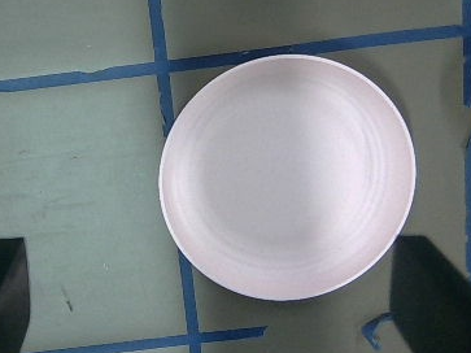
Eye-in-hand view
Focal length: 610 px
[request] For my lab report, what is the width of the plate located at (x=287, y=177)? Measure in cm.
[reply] That'd be about 19.9 cm.
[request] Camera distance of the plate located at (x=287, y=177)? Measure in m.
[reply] About 0.492 m from the camera.
